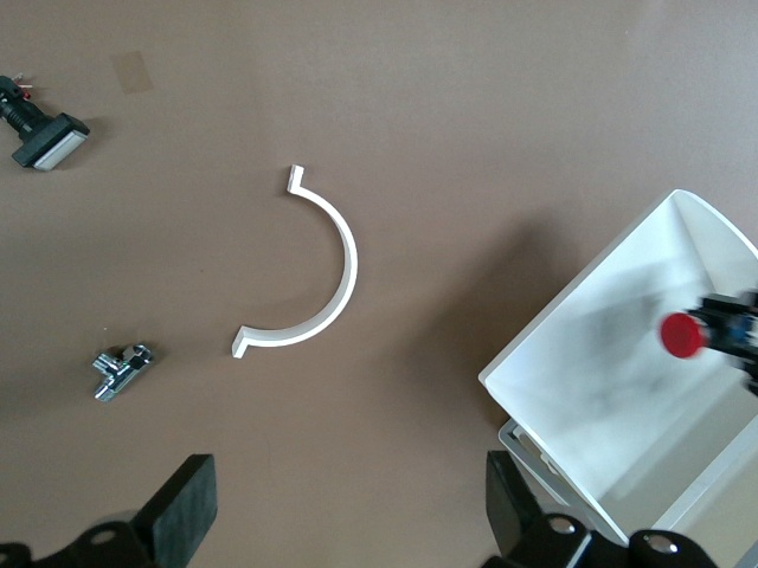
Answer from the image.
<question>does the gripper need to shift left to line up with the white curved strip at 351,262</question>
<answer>Yes.</answer>
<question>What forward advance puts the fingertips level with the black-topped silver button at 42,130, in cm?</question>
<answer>That'd be 18.4 centimeters.</answer>
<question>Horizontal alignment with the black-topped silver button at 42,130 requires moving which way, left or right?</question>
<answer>My answer: left.</answer>
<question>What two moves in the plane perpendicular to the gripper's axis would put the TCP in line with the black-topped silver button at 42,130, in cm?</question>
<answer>Go 24.0 centimeters left and 16.3 centimeters up.</answer>
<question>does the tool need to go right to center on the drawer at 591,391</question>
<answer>Yes.</answer>
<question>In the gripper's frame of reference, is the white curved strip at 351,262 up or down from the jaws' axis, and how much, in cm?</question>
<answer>Move 6.3 centimeters up.</answer>
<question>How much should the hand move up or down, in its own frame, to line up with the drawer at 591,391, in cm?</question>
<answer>Go 6.1 centimeters down.</answer>
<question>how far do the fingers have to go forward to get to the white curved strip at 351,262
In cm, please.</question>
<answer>29.8 centimeters ahead.</answer>
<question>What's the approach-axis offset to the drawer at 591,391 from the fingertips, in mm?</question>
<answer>Around 274 millimeters forward.</answer>
